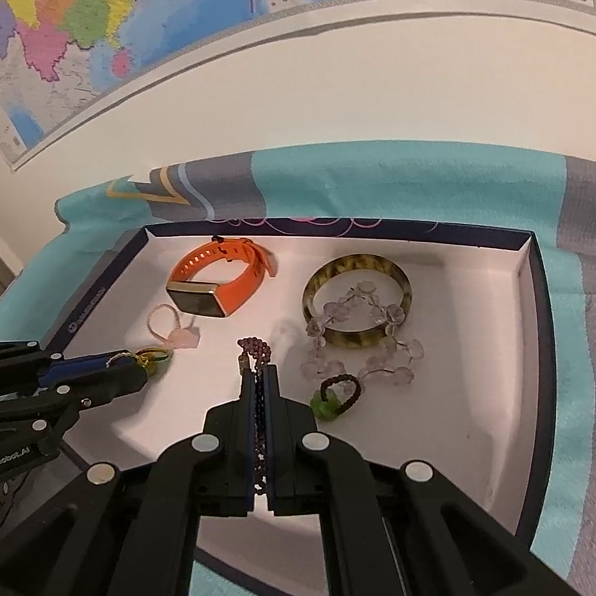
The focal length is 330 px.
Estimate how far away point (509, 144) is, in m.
0.163
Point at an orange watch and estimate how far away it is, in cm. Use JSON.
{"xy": [192, 296], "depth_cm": 20.6}
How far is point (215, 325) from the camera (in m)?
0.209
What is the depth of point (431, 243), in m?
0.166
